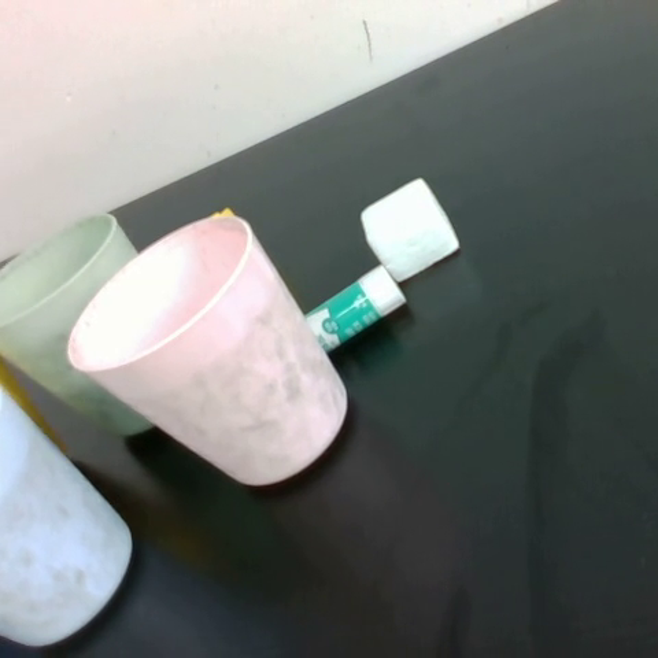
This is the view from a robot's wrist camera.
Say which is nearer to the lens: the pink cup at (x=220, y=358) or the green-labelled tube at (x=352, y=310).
The pink cup.
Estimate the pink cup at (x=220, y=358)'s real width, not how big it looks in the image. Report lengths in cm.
Approx. 6 cm.
